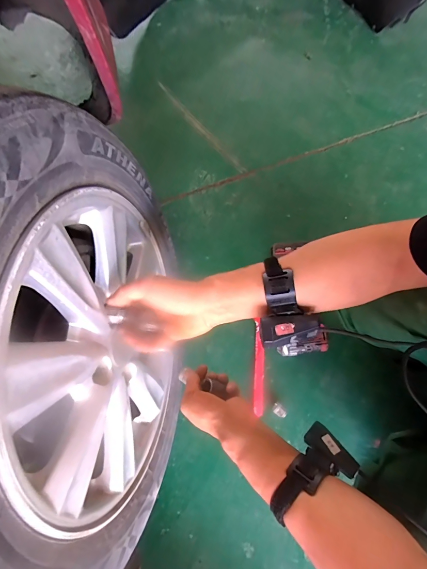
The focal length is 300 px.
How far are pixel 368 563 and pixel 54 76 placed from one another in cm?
152.1

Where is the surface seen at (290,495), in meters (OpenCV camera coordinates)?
(0.084, 0.225, 0.299)

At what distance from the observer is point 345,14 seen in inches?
43.95

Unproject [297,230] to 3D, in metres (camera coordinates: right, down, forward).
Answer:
(0.248, -0.152, 0.842)

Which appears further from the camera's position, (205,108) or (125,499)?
(205,108)

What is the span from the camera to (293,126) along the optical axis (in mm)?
927

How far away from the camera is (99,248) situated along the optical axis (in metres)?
0.41

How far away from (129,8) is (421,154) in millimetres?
1122

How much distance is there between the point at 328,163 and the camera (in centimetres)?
84.4

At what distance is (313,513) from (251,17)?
149.6 centimetres

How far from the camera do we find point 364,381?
642mm

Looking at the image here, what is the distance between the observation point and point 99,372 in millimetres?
411

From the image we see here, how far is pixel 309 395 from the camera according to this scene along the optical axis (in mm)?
663

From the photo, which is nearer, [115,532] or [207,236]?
[115,532]

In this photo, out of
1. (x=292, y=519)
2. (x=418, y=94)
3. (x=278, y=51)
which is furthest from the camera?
(x=278, y=51)

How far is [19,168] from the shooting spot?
0.26 meters

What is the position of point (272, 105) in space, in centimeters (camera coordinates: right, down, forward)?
(20.4, -58.1, 99.5)

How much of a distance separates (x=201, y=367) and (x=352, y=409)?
400mm

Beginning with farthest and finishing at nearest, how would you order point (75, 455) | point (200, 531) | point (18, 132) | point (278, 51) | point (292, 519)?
point (278, 51)
point (200, 531)
point (75, 455)
point (292, 519)
point (18, 132)

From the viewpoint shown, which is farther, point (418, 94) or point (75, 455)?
point (418, 94)

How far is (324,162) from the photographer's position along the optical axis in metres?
0.85

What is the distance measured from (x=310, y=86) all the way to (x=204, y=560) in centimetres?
130.6

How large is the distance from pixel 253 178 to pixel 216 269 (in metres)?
0.29
